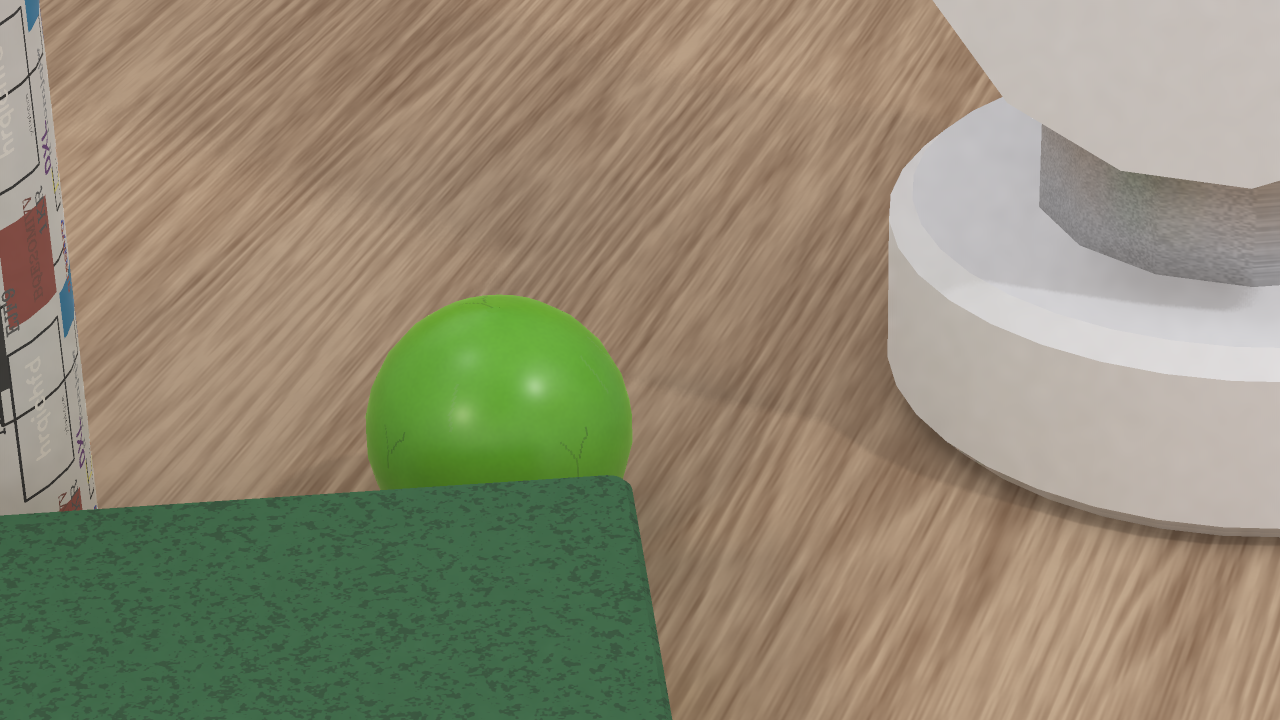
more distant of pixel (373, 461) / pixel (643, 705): Pixel (373, 461).
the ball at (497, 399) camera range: 53.5 cm.
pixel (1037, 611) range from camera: 54.4 cm.
